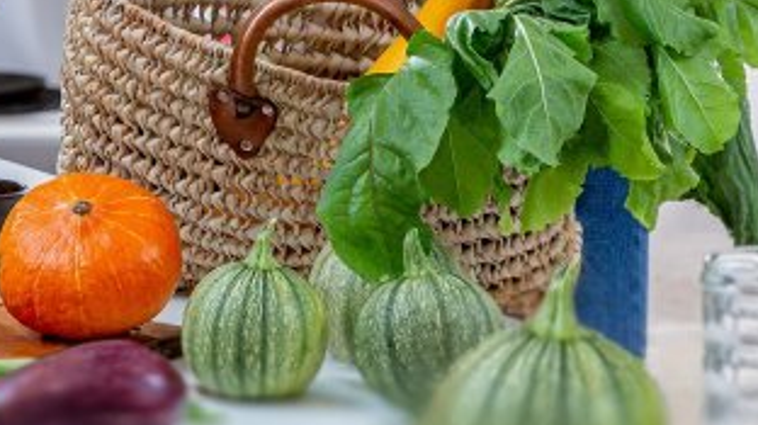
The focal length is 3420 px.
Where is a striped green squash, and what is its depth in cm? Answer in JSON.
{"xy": [421, 326], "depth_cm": 220.2}
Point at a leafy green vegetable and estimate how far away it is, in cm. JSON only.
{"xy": [387, 159], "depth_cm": 233.8}
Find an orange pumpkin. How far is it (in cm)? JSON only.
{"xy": [88, 258], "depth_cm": 245.0}
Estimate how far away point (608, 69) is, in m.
2.364
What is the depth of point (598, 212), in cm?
250.5
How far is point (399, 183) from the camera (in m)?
2.337
